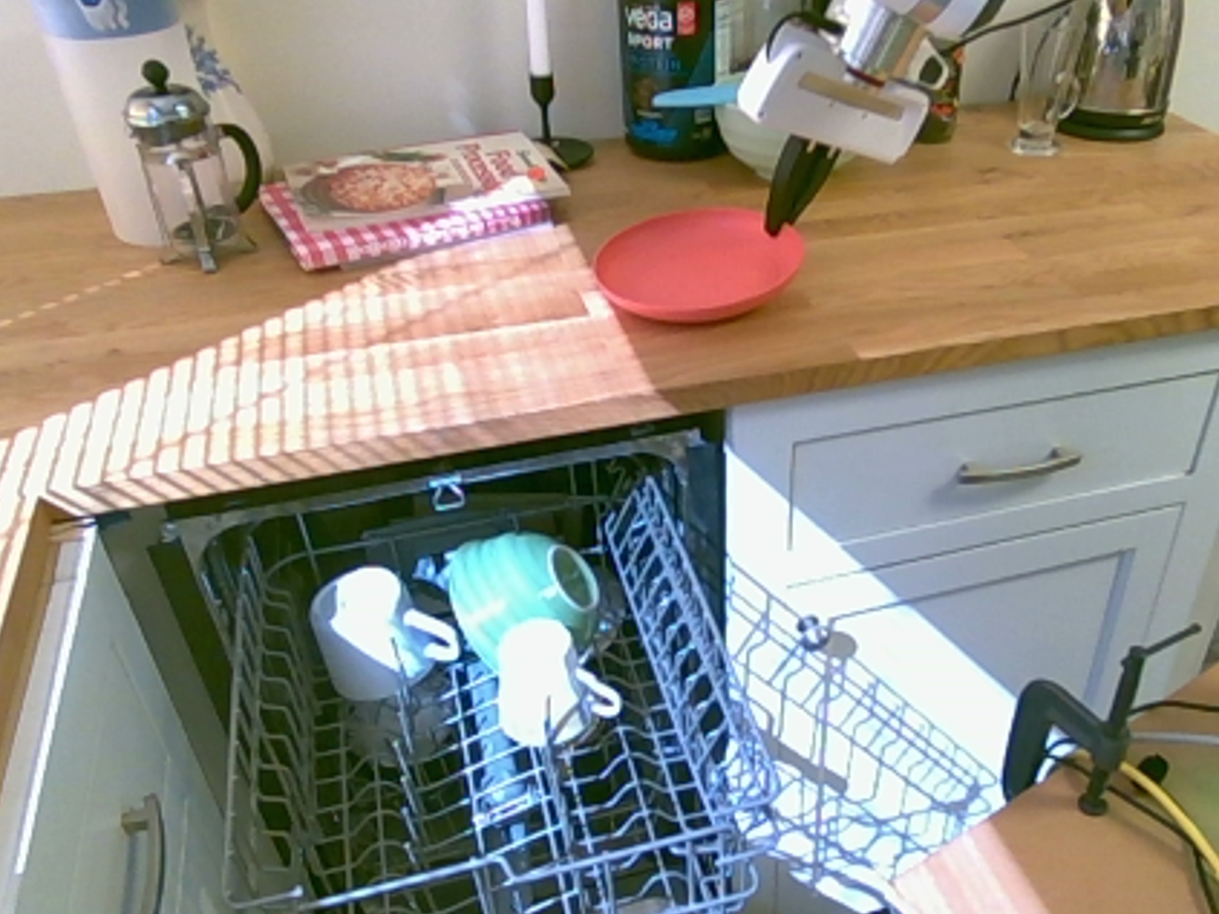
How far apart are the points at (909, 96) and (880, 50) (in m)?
0.09
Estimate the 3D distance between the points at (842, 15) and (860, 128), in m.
0.10
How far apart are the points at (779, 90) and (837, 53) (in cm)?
6.1
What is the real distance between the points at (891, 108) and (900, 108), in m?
0.01
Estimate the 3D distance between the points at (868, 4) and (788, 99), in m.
0.10
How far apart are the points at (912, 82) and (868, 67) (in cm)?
5.8
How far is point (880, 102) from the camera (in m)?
1.01
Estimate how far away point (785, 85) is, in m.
0.94
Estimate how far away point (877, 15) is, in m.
0.93
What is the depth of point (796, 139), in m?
1.01
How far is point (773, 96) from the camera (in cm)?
94.2
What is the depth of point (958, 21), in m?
0.86
